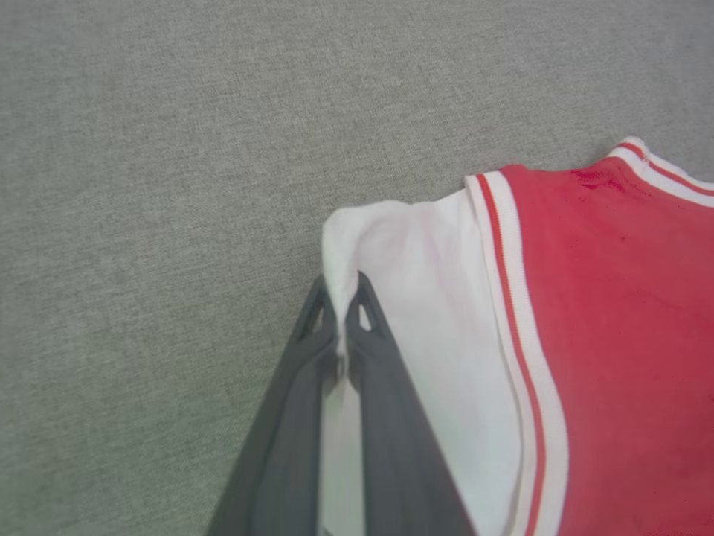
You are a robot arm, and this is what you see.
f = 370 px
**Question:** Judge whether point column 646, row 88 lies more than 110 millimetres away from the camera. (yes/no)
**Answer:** Yes.

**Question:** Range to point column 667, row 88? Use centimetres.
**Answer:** Approx. 20.5 centimetres.

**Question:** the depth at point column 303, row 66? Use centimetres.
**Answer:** Approx. 17.3 centimetres.

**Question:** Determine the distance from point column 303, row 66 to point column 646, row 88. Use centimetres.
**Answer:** Approx. 19.8 centimetres.

